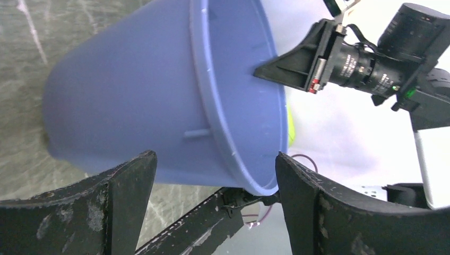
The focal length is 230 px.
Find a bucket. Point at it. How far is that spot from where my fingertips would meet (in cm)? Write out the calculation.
Where the fingertips would meet: pixel (214, 155), depth ≈ 14.9 cm
Bucket: pixel (155, 90), depth ≈ 18.0 cm
Forward = object depth − fingertip depth = 18.0 − 14.9 = 3.1 cm
Right of the fingertips ≈ -4.8 cm
Down from the fingertips ≈ -4.8 cm
Distance = √(forward² + right² + down²) = √(3.1² + (-4.8)² + (-4.8)²) = 7.5 cm
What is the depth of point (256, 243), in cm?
65.9
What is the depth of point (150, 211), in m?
0.431
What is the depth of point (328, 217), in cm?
7.4
